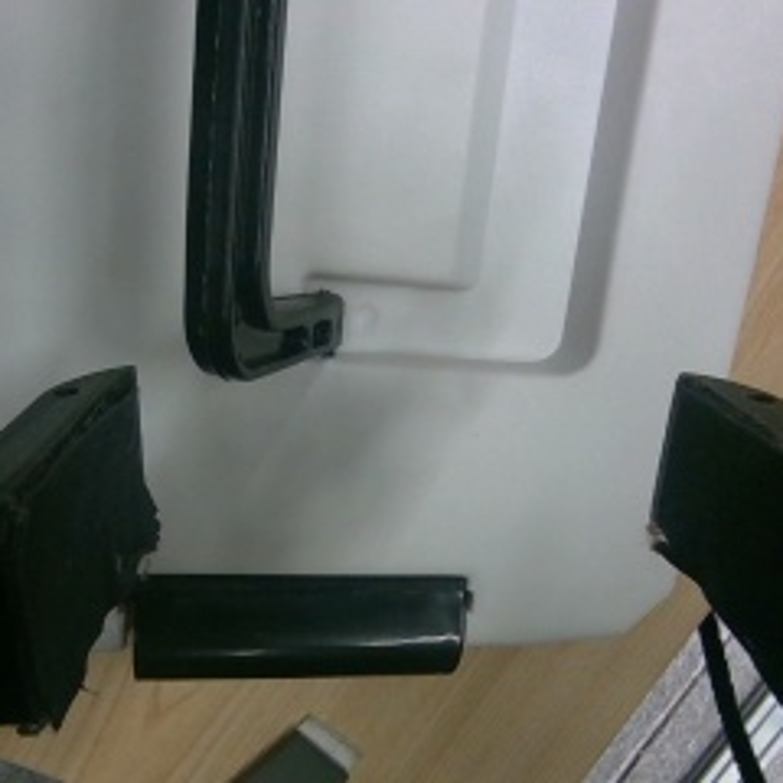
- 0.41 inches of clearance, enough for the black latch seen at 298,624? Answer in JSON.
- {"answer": false}
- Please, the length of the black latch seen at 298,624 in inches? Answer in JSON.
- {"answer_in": 2.7}
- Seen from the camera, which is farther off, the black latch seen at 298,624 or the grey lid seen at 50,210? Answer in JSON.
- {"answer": "black latch"}
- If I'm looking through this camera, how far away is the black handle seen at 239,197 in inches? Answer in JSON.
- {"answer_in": 3.4}
